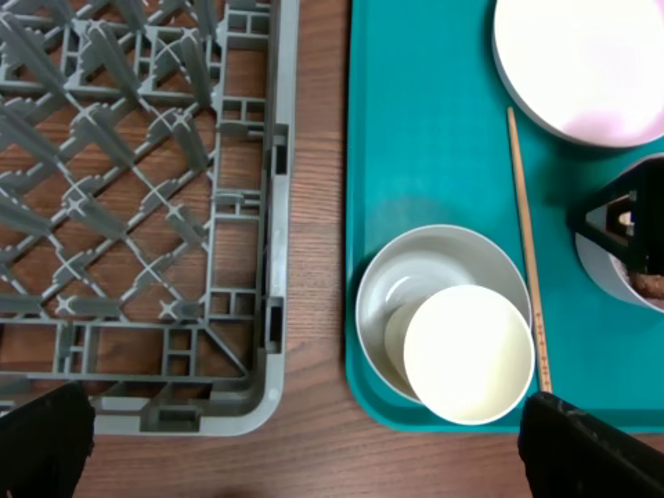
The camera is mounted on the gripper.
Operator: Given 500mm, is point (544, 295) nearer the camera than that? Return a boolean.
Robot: True
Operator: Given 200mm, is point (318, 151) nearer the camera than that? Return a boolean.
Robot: False
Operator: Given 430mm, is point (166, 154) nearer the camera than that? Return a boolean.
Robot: True
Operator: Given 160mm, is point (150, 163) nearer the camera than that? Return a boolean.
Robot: False
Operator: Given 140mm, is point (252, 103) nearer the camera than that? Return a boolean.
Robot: False
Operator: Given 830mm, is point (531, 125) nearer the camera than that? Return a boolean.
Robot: True
